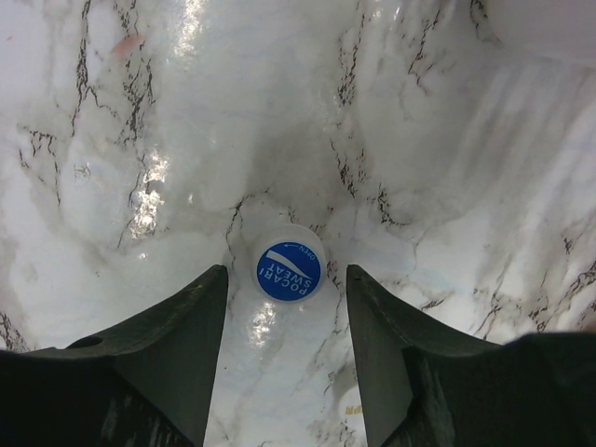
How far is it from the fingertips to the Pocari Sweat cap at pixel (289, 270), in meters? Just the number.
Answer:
0.010
